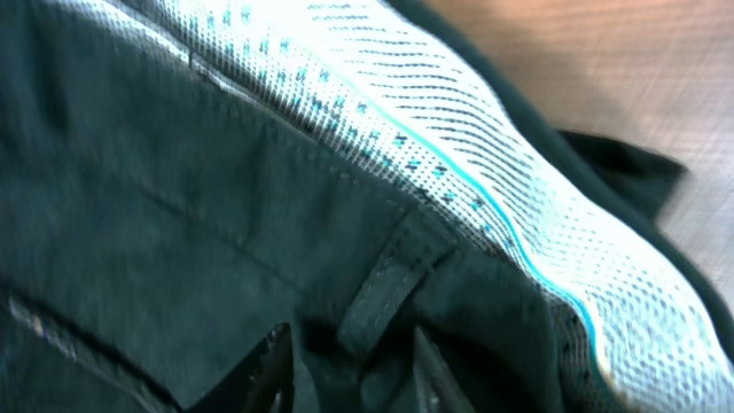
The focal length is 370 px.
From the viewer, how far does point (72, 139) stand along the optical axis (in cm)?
13.1

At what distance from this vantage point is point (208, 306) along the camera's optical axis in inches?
4.86

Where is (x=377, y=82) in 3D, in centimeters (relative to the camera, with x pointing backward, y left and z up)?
(-9.5, -0.4, 3.2)

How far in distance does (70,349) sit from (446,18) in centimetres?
17.9

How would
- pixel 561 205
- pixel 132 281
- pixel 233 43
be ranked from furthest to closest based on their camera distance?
pixel 132 281
pixel 233 43
pixel 561 205

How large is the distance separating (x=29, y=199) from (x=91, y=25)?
0.071m

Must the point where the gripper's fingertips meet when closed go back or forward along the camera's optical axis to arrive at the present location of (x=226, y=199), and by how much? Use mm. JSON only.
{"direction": "forward", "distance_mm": 23}

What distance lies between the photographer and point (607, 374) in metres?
0.085

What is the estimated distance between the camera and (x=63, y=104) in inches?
5.13

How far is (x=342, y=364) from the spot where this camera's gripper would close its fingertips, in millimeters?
19

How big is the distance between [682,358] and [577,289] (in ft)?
0.077

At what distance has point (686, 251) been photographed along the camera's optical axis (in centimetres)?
9.1

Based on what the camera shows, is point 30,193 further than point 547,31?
Yes

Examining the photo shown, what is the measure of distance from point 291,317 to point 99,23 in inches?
4.58

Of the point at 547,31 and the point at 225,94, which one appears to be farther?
the point at 225,94

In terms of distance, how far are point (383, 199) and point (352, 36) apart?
0.043 m

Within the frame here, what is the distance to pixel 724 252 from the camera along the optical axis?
8.9 cm

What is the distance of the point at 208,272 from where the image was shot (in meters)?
0.123

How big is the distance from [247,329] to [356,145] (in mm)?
69

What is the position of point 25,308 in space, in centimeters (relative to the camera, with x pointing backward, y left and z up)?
(-15.0, 13.7, -4.2)

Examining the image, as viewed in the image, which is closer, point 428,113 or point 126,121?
point 428,113

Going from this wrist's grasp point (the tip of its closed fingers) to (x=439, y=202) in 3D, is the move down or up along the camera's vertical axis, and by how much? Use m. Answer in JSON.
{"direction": "up", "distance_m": 0.036}

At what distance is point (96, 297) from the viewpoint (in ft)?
0.454

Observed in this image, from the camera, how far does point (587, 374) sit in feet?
0.286

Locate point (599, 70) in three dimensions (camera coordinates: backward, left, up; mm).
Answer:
(-90, -57, 33)

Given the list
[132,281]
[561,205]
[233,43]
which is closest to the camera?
[561,205]

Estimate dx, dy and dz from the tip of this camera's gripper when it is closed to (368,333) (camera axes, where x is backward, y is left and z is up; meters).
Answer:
(-0.010, -0.002, -0.001)
